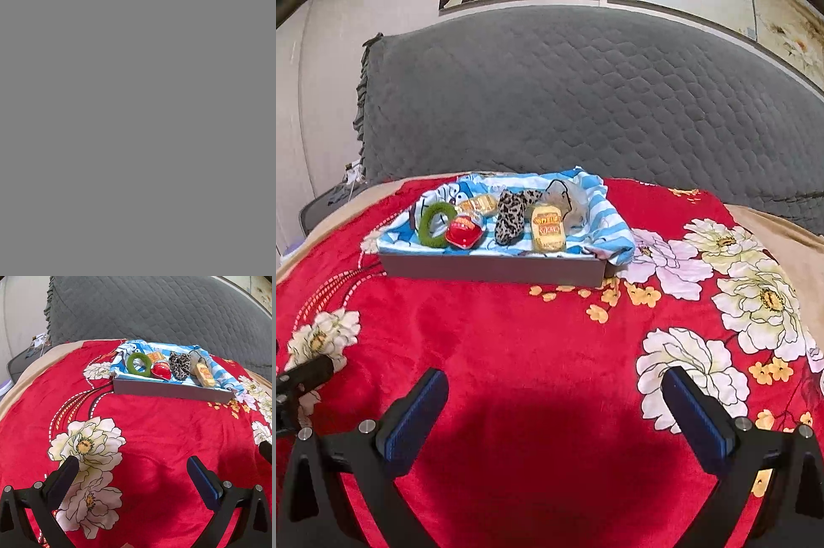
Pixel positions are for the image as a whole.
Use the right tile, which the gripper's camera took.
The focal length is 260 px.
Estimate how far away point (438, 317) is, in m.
0.253
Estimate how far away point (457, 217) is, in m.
0.323
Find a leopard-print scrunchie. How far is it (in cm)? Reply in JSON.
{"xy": [511, 219], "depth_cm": 33.0}
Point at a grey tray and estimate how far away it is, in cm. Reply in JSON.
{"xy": [492, 270], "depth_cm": 28.9}
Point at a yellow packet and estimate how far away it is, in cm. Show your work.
Location: (547, 227)
Edges: (531, 230), (563, 226)
Apparent span = √((563 - 531)² + (230 - 226)²) = 32 px
Real span ≈ 4.0 cm
Distance = focal length · real span / apparent span = 260 · 4.0 / 32 = 32.5 cm
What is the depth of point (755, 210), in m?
0.592
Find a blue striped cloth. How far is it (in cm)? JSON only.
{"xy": [601, 227], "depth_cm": 31.2}
